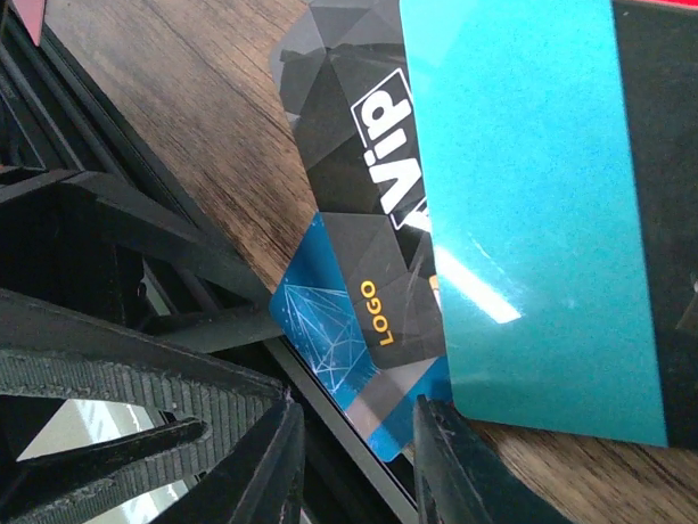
Looking at this photo, what's the depth of the spot at [565, 38]?
A: 8.3 inches
B: 2.7 inches
C: 4.8 inches
D: 14.6 inches
B
If I'm looking through this camera, how far away is the spot at [557, 306]?
A: 3.0 inches
B: 5.6 inches
A
Report the point-to-point distance between the spot at [483, 65] and the spot at [233, 328].
A: 2.2 inches
B: 4.2 inches
C: 7.9 inches
B
The spot at [543, 150] nearer to the lens than the spot at [413, 452]?
A: No
B: Yes
B
Guess how far the spot at [233, 328] is from the lens.
A: 3.7 inches
B: 8.7 inches
C: 2.4 inches
D: 5.7 inches
D
What's the straight distance from the spot at [413, 452] over to the spot at [432, 264]?
A: 2.6 inches
B: 1.0 inches
C: 1.6 inches
D: 4.1 inches
C
Give me the range from the camera to the spot at [483, 65].
A: 4.7 inches
B: 3.1 inches
C: 7.2 inches
B
